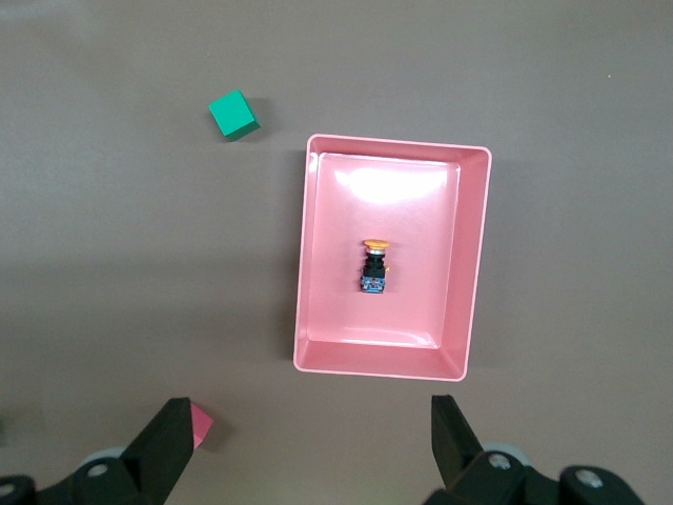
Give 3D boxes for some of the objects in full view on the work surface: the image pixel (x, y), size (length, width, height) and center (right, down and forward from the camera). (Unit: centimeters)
1. green cube: [231, 112], [5.4, 5.2, 4.8], [-14.5, -19.8, 59.6] cm
2. pink plastic tray: [427, 200], [32.7, 25.0, 8.2], [7.2, 0.8, 60.3] cm

